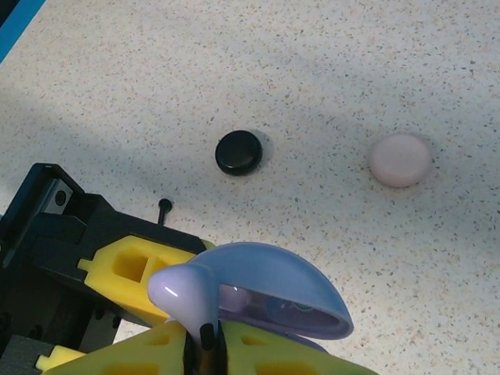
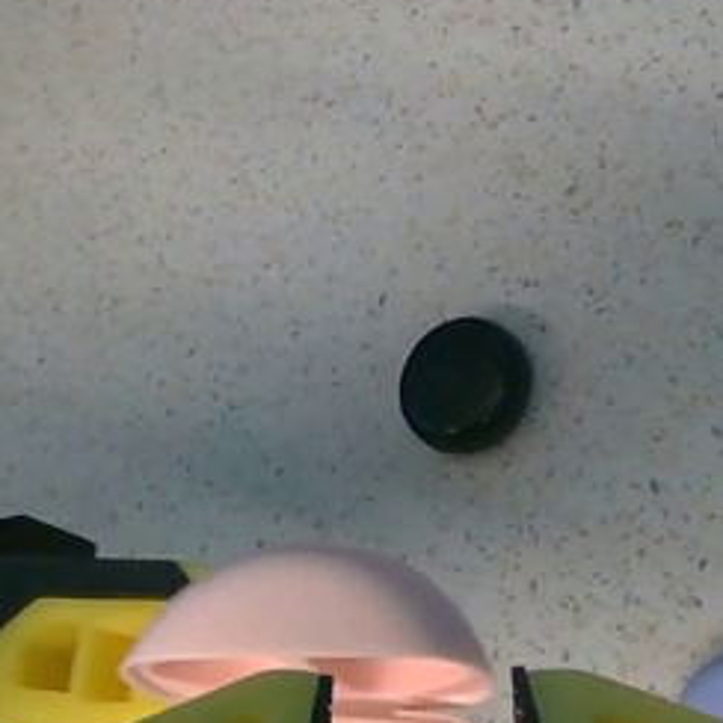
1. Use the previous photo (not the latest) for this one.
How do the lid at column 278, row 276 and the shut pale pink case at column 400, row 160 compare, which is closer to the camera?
lid
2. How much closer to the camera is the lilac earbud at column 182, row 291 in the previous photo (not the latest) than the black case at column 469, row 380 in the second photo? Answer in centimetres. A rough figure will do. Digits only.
32
